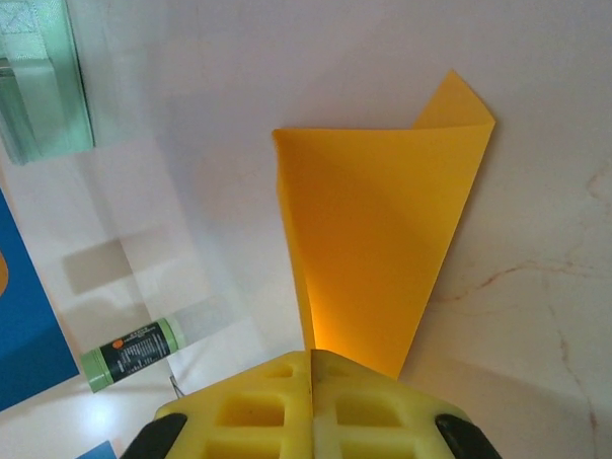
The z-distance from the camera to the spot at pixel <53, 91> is 0.413 meters.
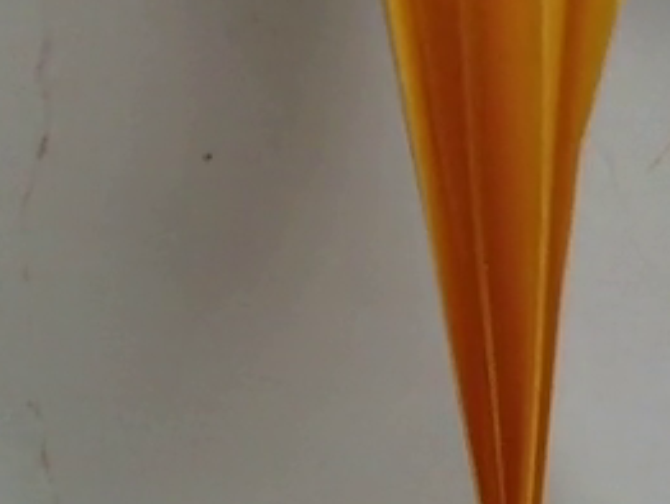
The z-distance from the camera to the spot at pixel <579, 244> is 0.210 meters.
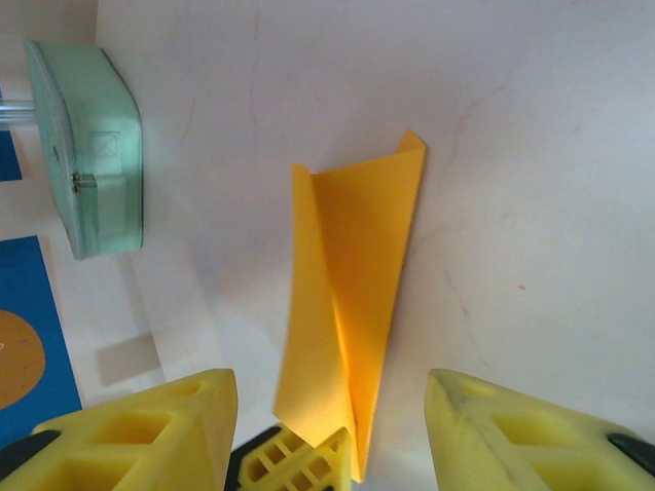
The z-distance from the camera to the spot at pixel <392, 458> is 0.232 meters.
